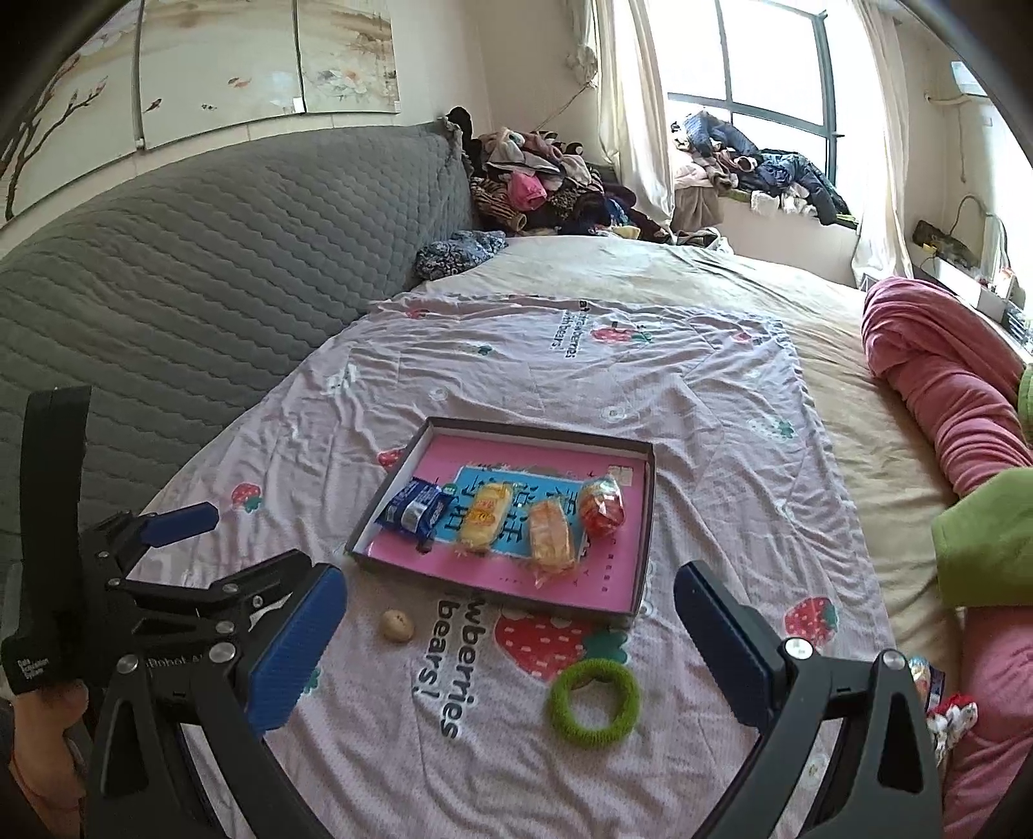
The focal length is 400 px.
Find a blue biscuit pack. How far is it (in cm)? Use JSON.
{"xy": [414, 511], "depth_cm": 43.0}
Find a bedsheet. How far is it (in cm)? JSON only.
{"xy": [826, 339], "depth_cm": 71.8}
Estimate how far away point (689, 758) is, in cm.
22.5
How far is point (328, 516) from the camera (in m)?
0.468
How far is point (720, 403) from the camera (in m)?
0.547
